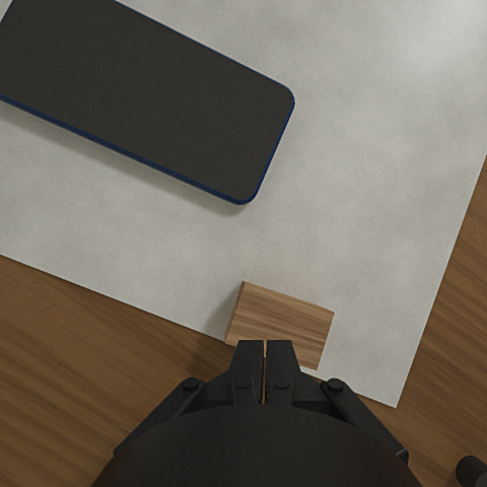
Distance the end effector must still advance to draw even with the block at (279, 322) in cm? 3.7 cm
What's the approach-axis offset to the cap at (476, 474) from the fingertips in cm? 3.9 cm
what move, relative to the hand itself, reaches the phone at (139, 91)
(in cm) left by 6.6 cm; up by 10.7 cm; forward by 6.9 cm
